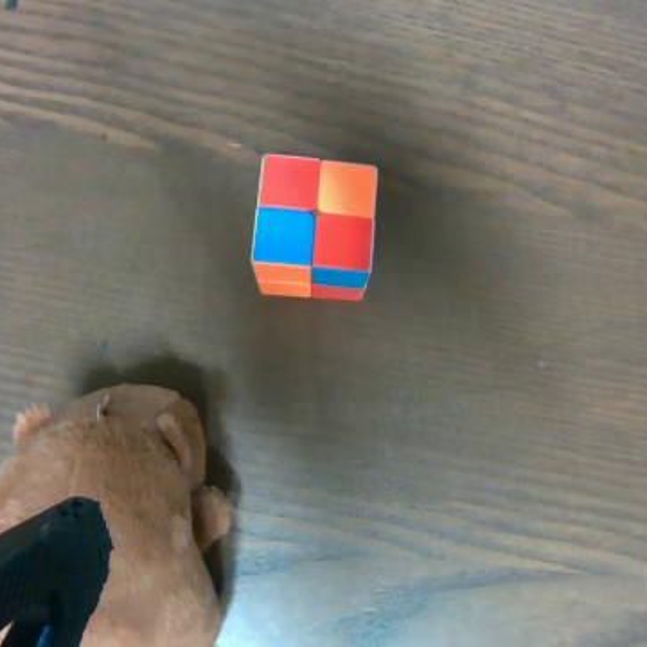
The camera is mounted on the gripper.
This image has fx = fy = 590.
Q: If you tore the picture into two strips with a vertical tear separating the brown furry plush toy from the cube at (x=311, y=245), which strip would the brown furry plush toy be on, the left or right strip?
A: left
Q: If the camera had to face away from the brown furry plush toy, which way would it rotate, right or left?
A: right
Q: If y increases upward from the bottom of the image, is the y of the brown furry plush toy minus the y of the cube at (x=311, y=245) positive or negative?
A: negative
